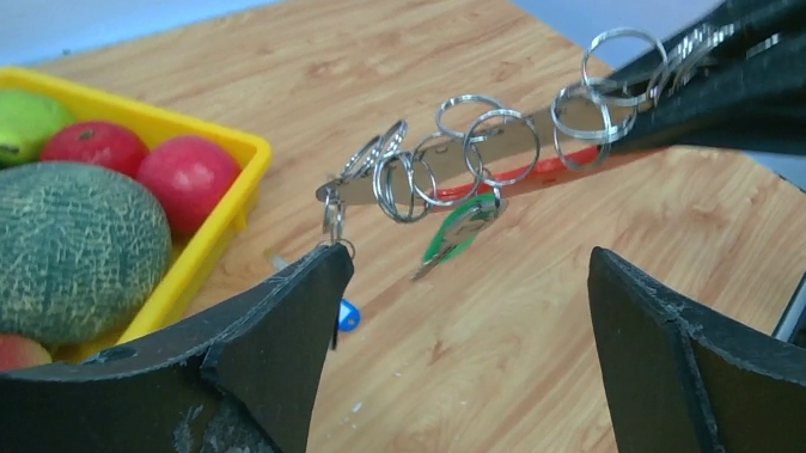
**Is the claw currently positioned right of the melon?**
yes

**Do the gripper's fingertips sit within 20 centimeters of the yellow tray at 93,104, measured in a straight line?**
no

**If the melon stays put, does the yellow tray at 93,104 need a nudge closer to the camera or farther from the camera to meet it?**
closer

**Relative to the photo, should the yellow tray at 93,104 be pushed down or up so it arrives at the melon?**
down

